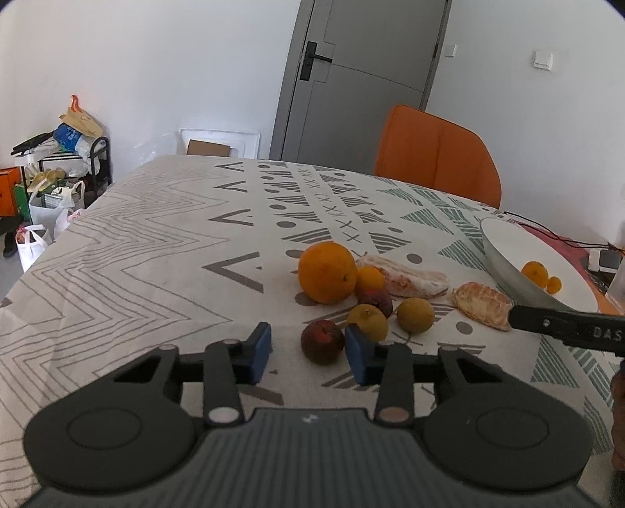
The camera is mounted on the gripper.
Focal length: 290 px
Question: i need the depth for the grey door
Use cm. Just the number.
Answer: 140.1

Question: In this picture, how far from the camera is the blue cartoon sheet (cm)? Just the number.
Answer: not found

